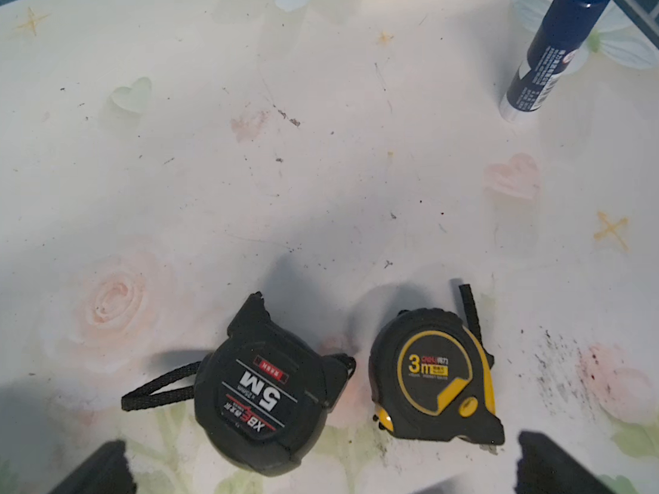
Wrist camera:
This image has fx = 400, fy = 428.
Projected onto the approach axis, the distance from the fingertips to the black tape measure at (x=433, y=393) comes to 9 cm.
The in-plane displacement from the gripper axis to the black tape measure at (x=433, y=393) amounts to 6 cm right and 8 cm down.
